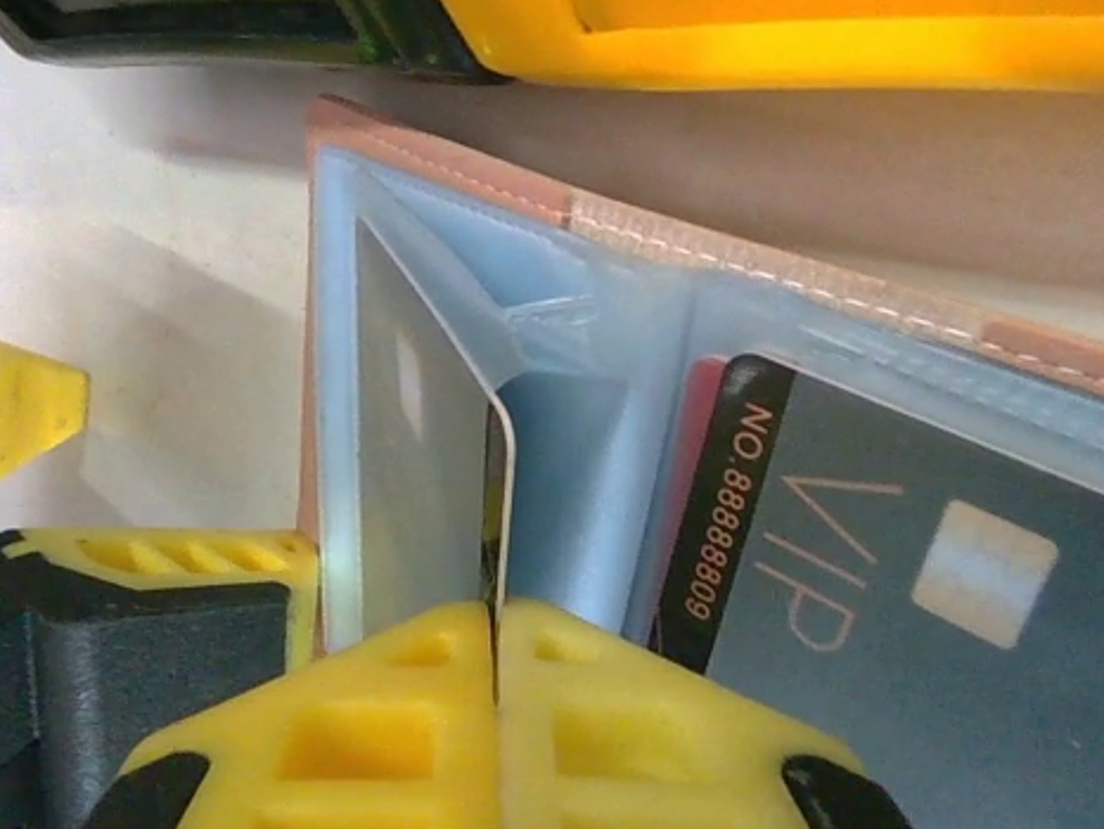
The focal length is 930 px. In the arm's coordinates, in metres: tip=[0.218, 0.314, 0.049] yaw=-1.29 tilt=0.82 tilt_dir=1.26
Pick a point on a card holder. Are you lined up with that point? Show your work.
Card holder: pixel (595, 418)
Spot straight below the gripper: (623, 594)
Error right in the image ≈ -0.003 m
Error up in the image ≈ 0.022 m
Image right, in the arm's axes = (cos(yaw), sin(yaw)) = (cos(-1.29), sin(-1.29)) = (0.277, -0.961)
Image up, in the arm's axes = (-sin(yaw), cos(yaw)) = (0.961, 0.277)
Move = error right · image right + error up · image up = -0.003 · (0.277, -0.961) + 0.022 · (0.961, 0.277) = (0.020, 0.009) m
Target = tip + move = (0.218, 0.314) + (0.020, 0.009) = (0.238, 0.323) m
Distance to move = √(0.020² + 0.009²) = 0.022 m
Lined up (within 0.02 m)? 0.022 ≥ 0.02, so no
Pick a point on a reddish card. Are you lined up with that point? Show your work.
Reddish card: pixel (692, 434)
Spot straight below the gripper: (623, 594)
Error right in the image ≈ 0.009 m
Error up in the image ≈ 0.020 m
Image right, in the arm's axes = (cos(yaw), sin(yaw)) = (cos(-1.29), sin(-1.29)) = (0.277, -0.961)
Image up, in the arm's axes = (-sin(yaw), cos(yaw)) = (0.961, 0.277)
Move = error right · image right + error up · image up = 0.009 · (0.277, -0.961) + 0.020 · (0.961, 0.277) = (0.022, -0.003) m
Target = tip + move = (0.218, 0.314) + (0.022, -0.003) = (0.240, 0.311) m
Distance to move = √(0.022² + (-0.003)²) = 0.022 m
Lined up (within 0.02 m)? 0.022 ≥ 0.02, so no
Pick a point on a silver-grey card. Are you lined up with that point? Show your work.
Silver-grey card: pixel (406, 465)
Spot straight below the gripper: (623, 594)
Error right in the image ≈ -0.039 m
Error up in the image ≈ 0.010 m
Image right, in the arm's axes = (cos(yaw), sin(yaw)) = (cos(-1.29), sin(-1.29)) = (0.277, -0.961)
Image up, in the arm's axes = (-sin(yaw), cos(yaw)) = (0.961, 0.277)
Move = error right · image right + error up · image up = -0.039 · (0.277, -0.961) + 0.010 · (0.961, 0.277) = (-0.001, 0.040) m
Target = tip + move = (0.218, 0.314) + (-0.001, 0.040) = (0.217, 0.354) m
Distance to move = √((-0.001)² + 0.040²) = 0.040 m
Lined up (within 0.02 m)? 0.040 ≥ 0.02, so no
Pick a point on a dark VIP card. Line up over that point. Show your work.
Dark VIP card: pixel (915, 581)
Spot straight below the gripper: (623, 594)
Error right in the image ≈ 0.033 m
Error up in the image ≈ 0.008 m
Image right, in the arm's axes = (cos(yaw), sin(yaw)) = (cos(-1.29), sin(-1.29)) = (0.277, -0.961)
Image up, in the arm's axes = (-sin(yaw), cos(yaw)) = (0.961, 0.277)
Move = error right · image right + error up · image up = 0.033 · (0.277, -0.961) + 0.008 · (0.961, 0.277) = (0.017, -0.029) m
Target = tip + move = (0.218, 0.314) + (0.017, -0.029) = (0.235, 0.285) m
Distance to move = √(0.017² + (-0.029)²) = 0.034 m
Lined up to begin with (within 0.02 m)? 0.034 ≥ 0.02, so no
